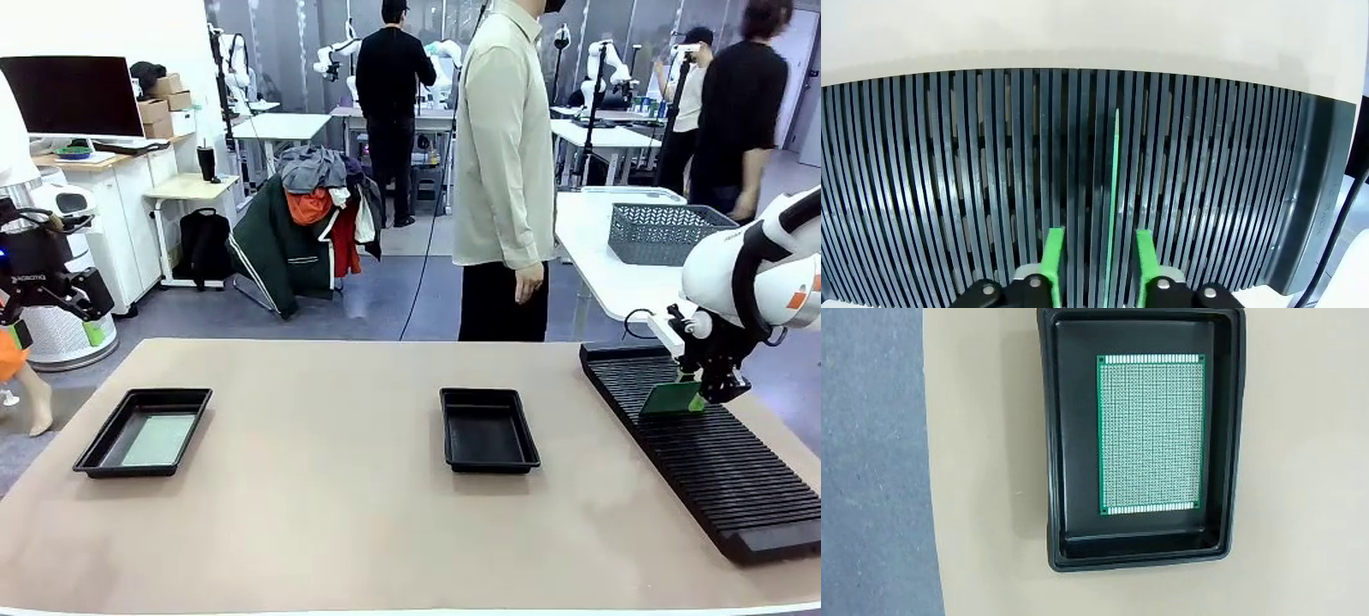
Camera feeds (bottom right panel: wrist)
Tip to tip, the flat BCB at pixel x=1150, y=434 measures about 118 mm.
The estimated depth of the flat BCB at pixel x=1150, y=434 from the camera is 325 mm.
